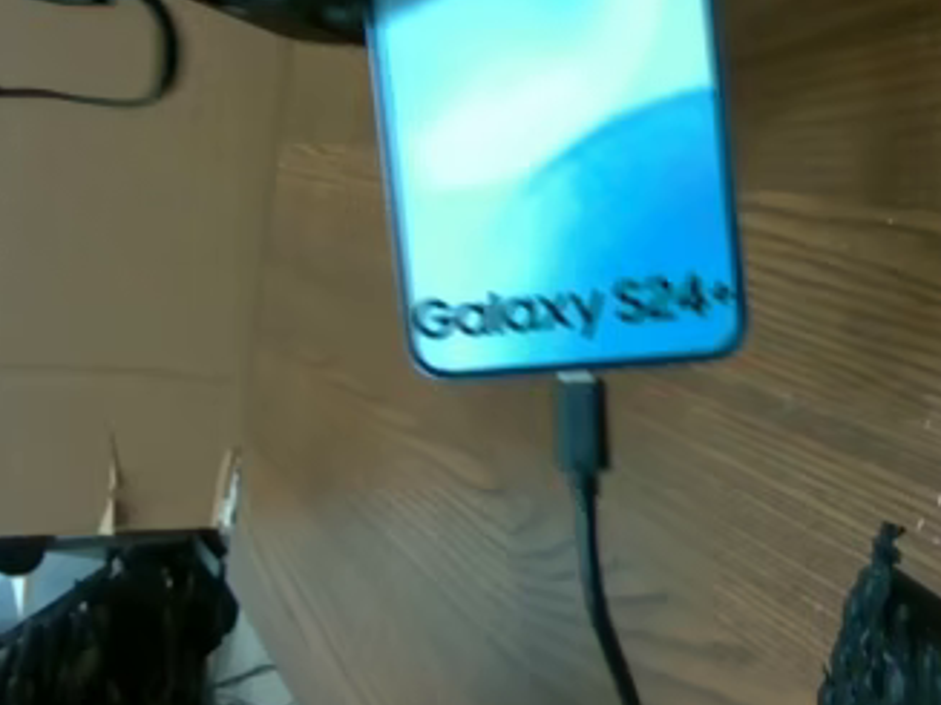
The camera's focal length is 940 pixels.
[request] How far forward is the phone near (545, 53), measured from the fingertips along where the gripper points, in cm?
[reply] 12.8 centimeters
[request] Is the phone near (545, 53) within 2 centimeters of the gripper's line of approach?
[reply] No
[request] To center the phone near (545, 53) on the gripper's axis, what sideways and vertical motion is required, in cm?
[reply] 0.4 centimeters to the right, 3.0 centimeters up
